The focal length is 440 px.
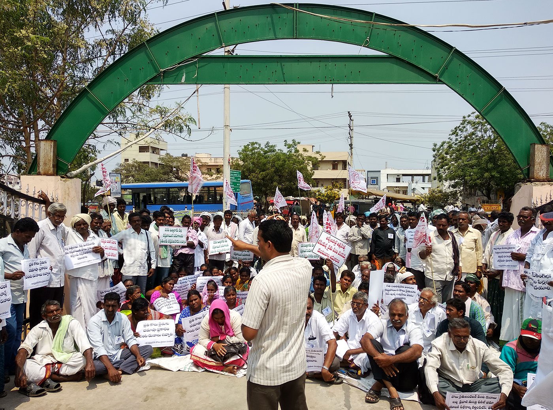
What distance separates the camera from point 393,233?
993 centimetres

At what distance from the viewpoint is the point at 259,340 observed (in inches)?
107

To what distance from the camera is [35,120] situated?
14.1m

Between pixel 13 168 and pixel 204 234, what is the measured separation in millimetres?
10226

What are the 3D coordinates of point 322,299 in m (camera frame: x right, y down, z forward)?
(0.66, 1.35, 6.31)

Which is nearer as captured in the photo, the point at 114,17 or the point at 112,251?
the point at 112,251

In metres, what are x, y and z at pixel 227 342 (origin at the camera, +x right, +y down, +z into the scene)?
(-0.60, 1.71, 5.48)

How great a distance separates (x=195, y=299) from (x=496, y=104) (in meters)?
5.43

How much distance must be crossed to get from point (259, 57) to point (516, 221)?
15.8 ft

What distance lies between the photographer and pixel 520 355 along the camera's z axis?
4.45 metres

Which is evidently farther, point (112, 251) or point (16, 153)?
point (16, 153)

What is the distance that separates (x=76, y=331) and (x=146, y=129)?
1156cm

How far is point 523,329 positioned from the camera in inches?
176

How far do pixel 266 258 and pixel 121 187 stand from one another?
2893 centimetres

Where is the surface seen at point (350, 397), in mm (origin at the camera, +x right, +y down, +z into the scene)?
(793, 2046, 4707)

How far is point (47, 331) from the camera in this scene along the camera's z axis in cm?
491

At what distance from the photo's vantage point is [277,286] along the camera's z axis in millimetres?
2662

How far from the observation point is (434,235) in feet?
21.9

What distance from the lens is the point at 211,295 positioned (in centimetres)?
665

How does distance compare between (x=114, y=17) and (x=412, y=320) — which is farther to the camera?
(x=114, y=17)

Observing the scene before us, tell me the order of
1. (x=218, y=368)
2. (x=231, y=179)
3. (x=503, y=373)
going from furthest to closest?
(x=231, y=179) → (x=218, y=368) → (x=503, y=373)

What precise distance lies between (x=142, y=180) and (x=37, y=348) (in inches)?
1611

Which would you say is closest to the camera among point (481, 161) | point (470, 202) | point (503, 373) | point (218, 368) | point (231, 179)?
point (503, 373)
